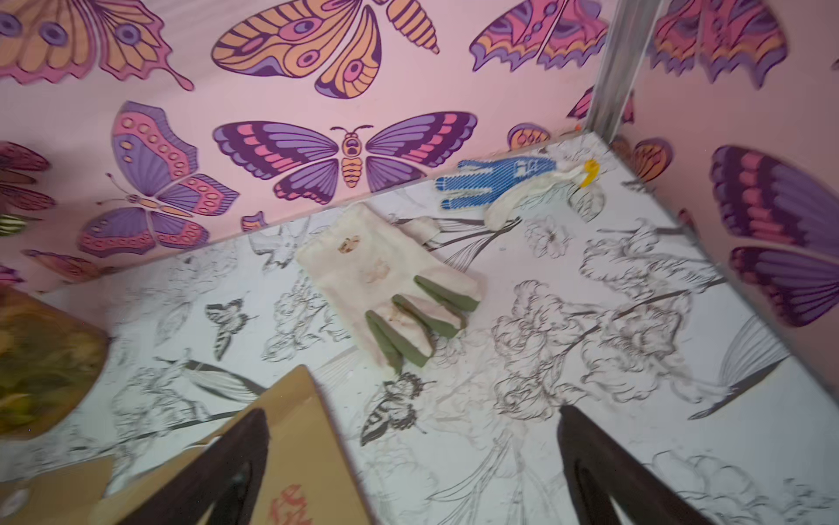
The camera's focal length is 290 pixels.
the white glove @ (394, 294) horizontal side vs hand - Left.
the blue-dotted glove @ (482, 181) horizontal side vs hand - Right.
the white glove @ (394, 294) ahead of fingertips along the gripper's pointing direction - 24.8 cm.
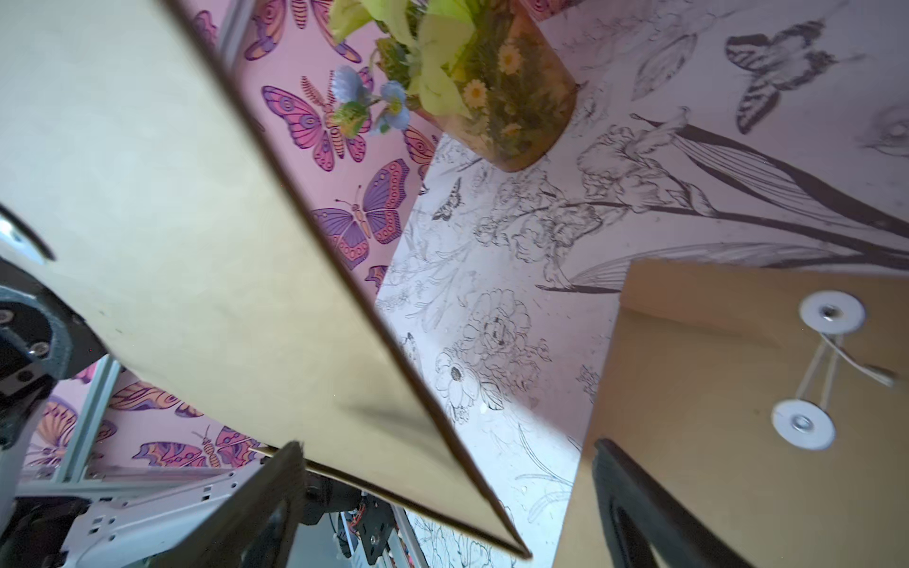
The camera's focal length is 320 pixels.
the brown paper @ (711, 350) horizontal side vs hand - Right.
the brown paper @ (711, 350) ahead of fingertips along the gripper's pointing direction - 12.3 cm.
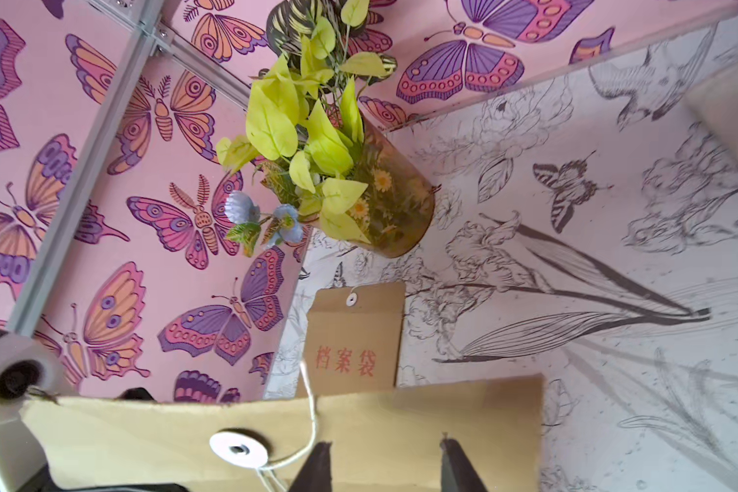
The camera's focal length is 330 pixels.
the plant horizontal side vs hand - Left.
the white disc @ (233, 446) ahead of fingertips along the gripper's pointing direction - 3.1 cm.
